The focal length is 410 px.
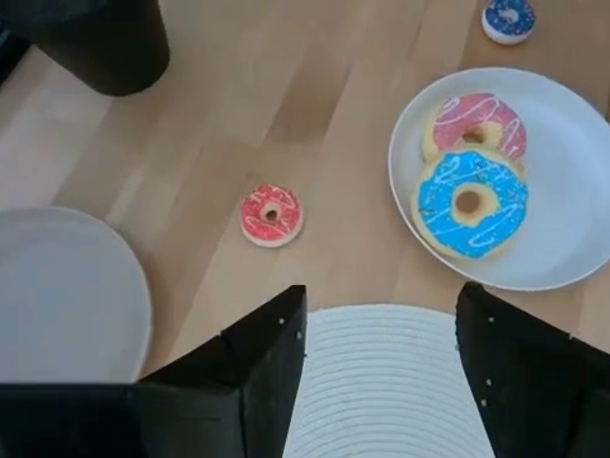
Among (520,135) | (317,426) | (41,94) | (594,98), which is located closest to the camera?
(317,426)

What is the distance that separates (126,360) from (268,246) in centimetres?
12.6

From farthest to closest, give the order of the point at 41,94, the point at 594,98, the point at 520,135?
the point at 41,94, the point at 594,98, the point at 520,135

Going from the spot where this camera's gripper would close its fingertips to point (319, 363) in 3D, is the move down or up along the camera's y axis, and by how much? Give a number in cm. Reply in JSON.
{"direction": "down", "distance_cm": 7.5}

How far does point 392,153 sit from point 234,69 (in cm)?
16.9

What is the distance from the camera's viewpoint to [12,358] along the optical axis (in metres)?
0.31

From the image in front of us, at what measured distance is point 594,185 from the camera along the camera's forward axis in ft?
1.04

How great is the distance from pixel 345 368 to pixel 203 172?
193 mm

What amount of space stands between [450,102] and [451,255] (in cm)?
12.5

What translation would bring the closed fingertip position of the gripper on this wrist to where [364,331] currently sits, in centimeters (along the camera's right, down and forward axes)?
(2.2, 5.4, 18.9)

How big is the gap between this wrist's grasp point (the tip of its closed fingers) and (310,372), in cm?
20.0

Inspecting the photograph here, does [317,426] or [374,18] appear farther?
[374,18]

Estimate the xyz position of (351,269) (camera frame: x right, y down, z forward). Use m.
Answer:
(0.036, 0.031, 0.314)

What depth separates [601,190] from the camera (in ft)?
1.02

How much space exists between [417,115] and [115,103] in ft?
0.86

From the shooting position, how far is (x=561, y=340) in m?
0.07

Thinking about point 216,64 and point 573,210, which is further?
point 216,64

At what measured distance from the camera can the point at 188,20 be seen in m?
0.41

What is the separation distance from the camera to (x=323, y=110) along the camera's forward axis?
0.36 metres

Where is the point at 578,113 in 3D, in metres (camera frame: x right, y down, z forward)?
(0.232, -0.098, 0.326)

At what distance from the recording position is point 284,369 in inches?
3.16

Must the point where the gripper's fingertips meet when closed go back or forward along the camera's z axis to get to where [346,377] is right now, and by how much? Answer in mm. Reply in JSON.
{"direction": "forward", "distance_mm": 179}

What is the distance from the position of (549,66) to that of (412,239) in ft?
0.73

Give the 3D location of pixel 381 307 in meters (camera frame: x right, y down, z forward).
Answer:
(0.058, 0.058, 0.301)

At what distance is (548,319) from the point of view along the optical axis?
0.29 m

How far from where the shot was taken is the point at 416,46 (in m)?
0.38
